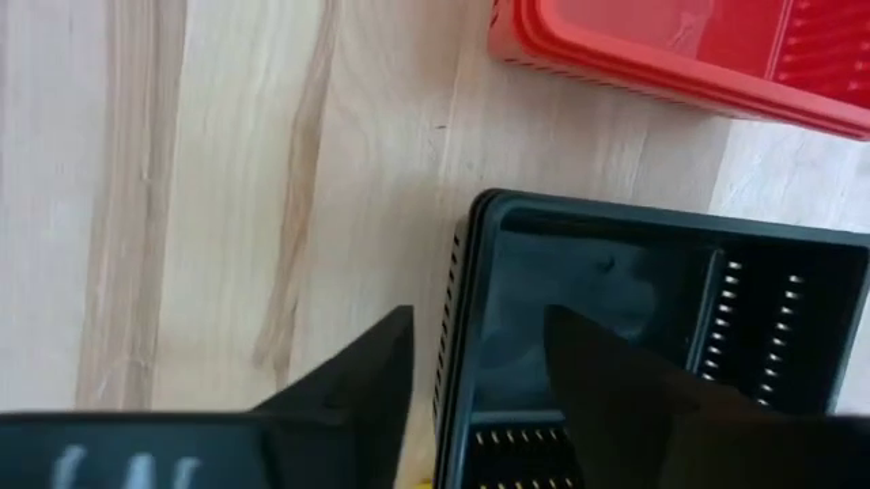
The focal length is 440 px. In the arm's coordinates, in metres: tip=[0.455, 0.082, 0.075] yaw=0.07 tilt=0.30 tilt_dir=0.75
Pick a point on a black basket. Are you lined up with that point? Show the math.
Black basket: at (732, 294)
Going straight down, the gripper lands at: (468, 311)
Error right in the image ≈ 0.141 m
Error up in the image ≈ -0.017 m (as if seen from straight overhead; perspective puts the point's pixel above the landing spot)
Image right, in the arm's axes = (cos(yaw), sin(yaw)) = (cos(0.07), sin(0.07)) = (0.998, 0.070)
Image up, in the arm's axes = (-sin(yaw), cos(yaw)) = (-0.070, 0.998)
Move = error right × image right + error up × image up = 0.141 × (0.998, 0.070) + (-0.017) × (-0.070, 0.998) = (0.142, -0.007) m
Goal = tip + move = (0.455, 0.082) + (0.142, -0.007) = (0.597, 0.075) m
Length of the move = √(0.142² + (-0.007)²) = 0.142 m
Lined up (within 0.02 m)? 0.142 ≥ 0.02, so no
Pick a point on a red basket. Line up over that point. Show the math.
Red basket: at (751, 59)
Going straight down, the gripper lands at: (468, 311)
Error right in the image ≈ 0.142 m
Error up in the image ≈ 0.085 m
Image right, in the arm's axes = (cos(yaw), sin(yaw)) = (cos(0.07), sin(0.07)) = (0.998, 0.070)
Image up, in the arm's axes = (-sin(yaw), cos(yaw)) = (-0.070, 0.998)
Move = error right × image right + error up × image up = 0.142 × (0.998, 0.070) + 0.085 × (-0.070, 0.998) = (0.136, 0.095) m
Goal = tip + move = (0.455, 0.082) + (0.136, 0.095) = (0.591, 0.177) m
Length of the move = √(0.136² + 0.095²) = 0.166 m
Lined up before the move (within 0.02 m)? 0.166 ≥ 0.02, so no
